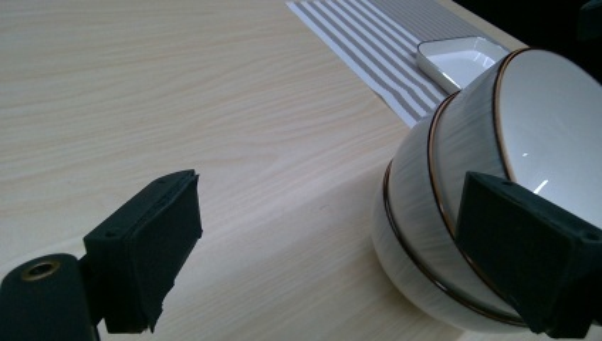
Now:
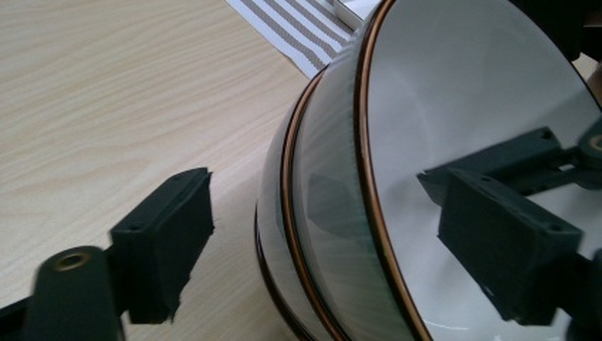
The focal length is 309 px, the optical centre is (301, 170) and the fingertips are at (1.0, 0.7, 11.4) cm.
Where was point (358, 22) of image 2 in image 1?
[437, 72]
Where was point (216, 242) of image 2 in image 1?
[325, 221]
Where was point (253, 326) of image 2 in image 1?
[355, 282]
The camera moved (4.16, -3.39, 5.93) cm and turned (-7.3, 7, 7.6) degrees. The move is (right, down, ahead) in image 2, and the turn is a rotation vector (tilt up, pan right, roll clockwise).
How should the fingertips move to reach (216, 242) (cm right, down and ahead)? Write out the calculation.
Match in image 1: (325, 221)
Lens distortion: small
Corrected for the turn = (325, 221) rotated by (7.3, -7, -7.6) degrees = (291, 180)
Disparity in x = 291 - 216 = 75 px
Pixels from centre = 291 - 301 = -10 px
Depth = (focal length * move right - pixels from centre * move ahead) / disparity = (309 * 4.16 - (-10) * 5.93) / 75 = (1285.44 - (-59.3)) / 75 = 1344.74 / 75 = 17.9 cm
Right of the camera = (x - centre x) * depth / focal length = (216 - 301) * 17.9 / 309 = -4.9 cm
Down from the camera = (y - centre y) * depth / focal length = (242 - 170) * 17.9 / 309 = 4.2 cm
Offset = (right, down, depth) - fingertips = (-4.9, 4.2, 17.9) - (1.0, 0.7, 11.4) = (-5.9, 3.5, 6.5) cm
Is that point where the fingertips would close? no
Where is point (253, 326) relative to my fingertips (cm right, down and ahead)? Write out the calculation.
Match in image 1: (355, 282)
Lens distortion: small
Corrected for the turn = (355, 282) rotated by (7.3, -7, -7.6) degrees = (327, 233)
Disparity in y = 233 - 326 = -93 px
Pixels from centre = 233 - 170 = 63 px
Depth = (focal length * move down - pixels from centre * move ahead) / disparity = (309 * (-3.39) - 63 * 5.93) / (-93) = (-1047.51 - 373.59) / (-93) = -1421.1 / (-93) = 15.3 cm
Right of the camera = (x - centre x) * depth / focal length = (253 - 301) * 15.3 / 309 = -2.4 cm
Down from the camera = (y - centre y) * depth / focal length = (326 - 170) * 15.3 / 309 = 7.7 cm
Offset = (right, down, depth) - fingertips = (-2.4, 7.7, 15.3) - (1.0, 0.7, 11.4) = (-3.4, 7.0, 3.9) cm
Is that point where the fingertips would close? no
